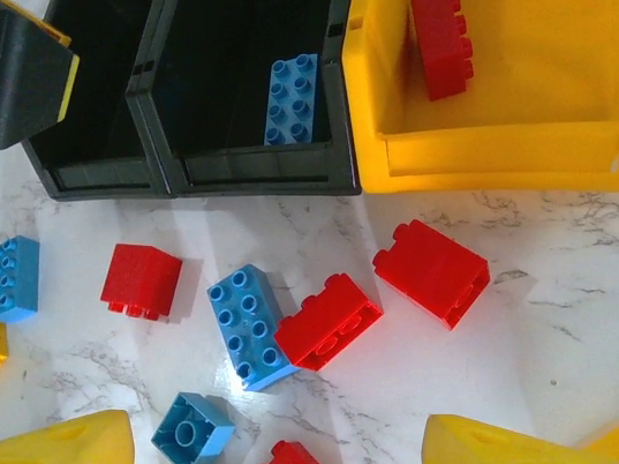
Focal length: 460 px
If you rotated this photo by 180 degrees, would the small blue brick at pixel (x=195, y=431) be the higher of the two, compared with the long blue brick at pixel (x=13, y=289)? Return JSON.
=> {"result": "yes"}
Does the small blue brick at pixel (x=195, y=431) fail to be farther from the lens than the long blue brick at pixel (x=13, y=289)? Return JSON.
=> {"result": "yes"}
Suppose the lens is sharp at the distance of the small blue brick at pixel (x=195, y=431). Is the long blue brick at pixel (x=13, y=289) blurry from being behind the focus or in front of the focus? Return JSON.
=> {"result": "behind the focus"}
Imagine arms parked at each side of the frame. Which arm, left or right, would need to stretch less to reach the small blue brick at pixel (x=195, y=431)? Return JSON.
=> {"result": "left"}
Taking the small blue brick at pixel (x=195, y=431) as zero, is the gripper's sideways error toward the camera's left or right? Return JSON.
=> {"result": "right"}
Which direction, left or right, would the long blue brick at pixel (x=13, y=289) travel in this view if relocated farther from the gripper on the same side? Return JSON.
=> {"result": "left"}
